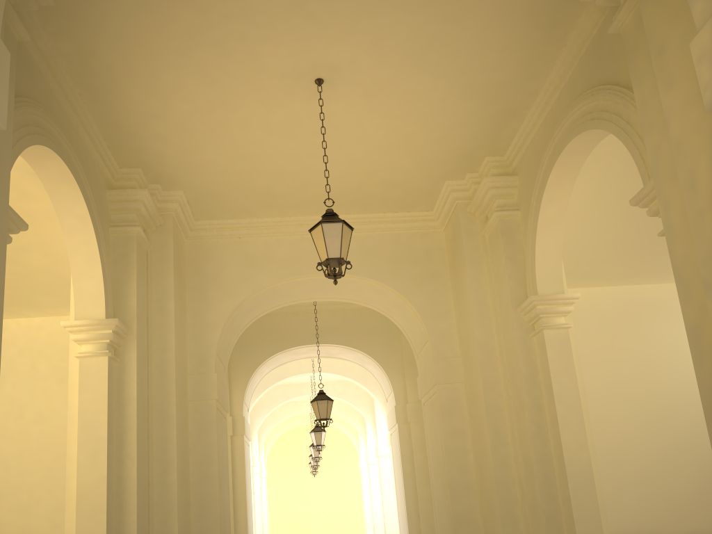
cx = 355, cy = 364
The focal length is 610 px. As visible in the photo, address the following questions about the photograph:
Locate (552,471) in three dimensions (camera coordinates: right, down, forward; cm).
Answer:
(260, 143, 807)

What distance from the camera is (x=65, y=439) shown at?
45.1 ft

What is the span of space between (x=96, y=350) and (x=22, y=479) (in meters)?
7.63

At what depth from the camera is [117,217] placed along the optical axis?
8.49m

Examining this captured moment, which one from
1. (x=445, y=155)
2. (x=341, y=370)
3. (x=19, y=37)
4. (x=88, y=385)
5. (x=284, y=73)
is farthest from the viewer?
(x=341, y=370)

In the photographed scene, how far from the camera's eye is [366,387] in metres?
19.9

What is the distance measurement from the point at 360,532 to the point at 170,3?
32.2m

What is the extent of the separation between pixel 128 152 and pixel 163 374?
3.06m

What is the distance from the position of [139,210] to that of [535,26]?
5.53 meters

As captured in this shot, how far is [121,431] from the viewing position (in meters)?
7.76

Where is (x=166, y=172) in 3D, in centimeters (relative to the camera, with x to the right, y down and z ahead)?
(-272, -274, 873)

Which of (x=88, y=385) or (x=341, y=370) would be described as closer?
(x=88, y=385)

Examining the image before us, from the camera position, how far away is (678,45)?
4144 mm

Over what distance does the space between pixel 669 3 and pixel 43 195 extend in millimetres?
8522

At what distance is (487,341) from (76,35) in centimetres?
645

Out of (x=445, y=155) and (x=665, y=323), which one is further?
(x=665, y=323)

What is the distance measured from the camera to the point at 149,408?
842 cm

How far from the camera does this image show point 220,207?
32.3 ft

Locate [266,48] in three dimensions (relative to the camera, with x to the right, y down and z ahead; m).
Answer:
(-0.96, -3.41, 6.57)

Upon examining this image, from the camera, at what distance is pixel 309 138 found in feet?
26.9

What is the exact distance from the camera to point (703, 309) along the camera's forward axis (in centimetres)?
458

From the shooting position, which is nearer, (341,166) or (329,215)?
(329,215)

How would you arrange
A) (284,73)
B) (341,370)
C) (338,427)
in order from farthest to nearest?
(338,427) → (341,370) → (284,73)
